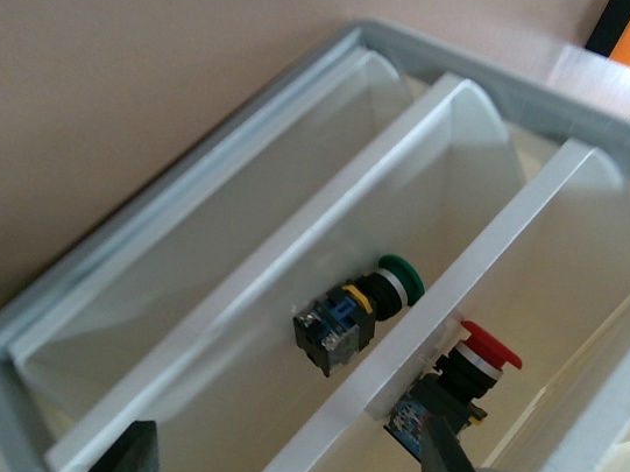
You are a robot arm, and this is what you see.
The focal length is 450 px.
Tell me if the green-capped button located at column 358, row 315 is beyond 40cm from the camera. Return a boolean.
False
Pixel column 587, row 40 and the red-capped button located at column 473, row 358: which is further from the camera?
Pixel column 587, row 40
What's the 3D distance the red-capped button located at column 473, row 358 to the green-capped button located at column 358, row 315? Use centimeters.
Approximately 6cm
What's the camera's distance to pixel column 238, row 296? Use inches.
Approximately 7in
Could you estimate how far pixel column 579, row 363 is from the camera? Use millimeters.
Approximately 218mm
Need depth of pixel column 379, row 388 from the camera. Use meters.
Approximately 0.17m
